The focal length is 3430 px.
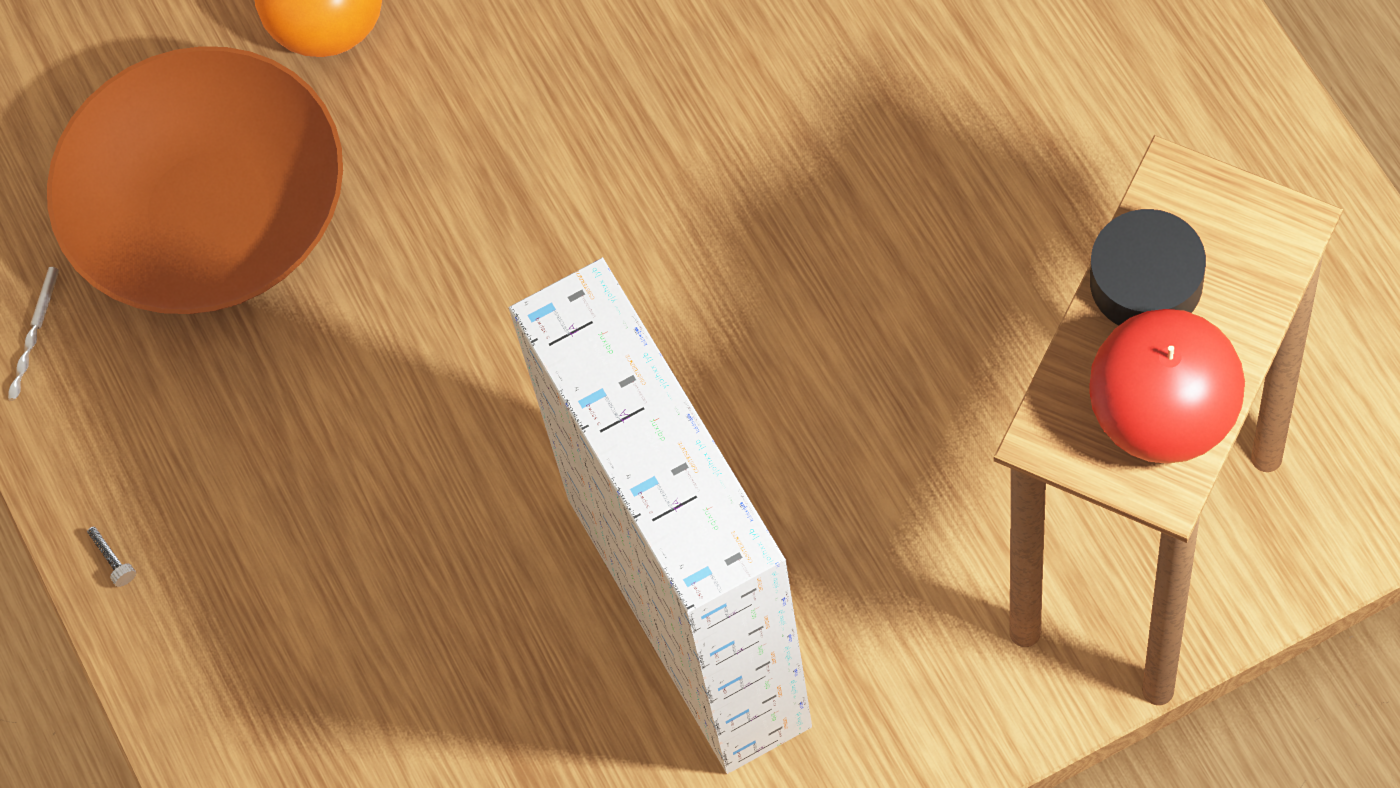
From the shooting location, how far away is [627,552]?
71.19 inches

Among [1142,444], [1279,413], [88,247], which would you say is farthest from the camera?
[88,247]

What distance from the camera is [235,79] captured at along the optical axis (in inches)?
82.25

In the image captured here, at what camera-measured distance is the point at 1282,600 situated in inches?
76.01

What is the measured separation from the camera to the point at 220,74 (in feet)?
6.85

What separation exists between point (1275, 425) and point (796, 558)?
28.2cm

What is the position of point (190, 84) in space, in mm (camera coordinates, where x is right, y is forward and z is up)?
(-311, 2093, 189)

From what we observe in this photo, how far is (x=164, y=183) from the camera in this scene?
209.0 cm

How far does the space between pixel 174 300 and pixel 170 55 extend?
0.510 ft

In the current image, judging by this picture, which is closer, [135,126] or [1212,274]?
[1212,274]

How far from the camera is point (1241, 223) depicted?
1702 mm

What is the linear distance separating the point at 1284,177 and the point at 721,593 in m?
0.54

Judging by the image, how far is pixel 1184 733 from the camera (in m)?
2.80

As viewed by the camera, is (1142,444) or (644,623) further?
(644,623)

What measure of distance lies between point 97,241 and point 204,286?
0.07 m

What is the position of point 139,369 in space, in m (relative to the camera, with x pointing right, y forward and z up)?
(-0.335, 2.046, 0.015)

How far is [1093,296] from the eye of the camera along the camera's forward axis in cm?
169.0
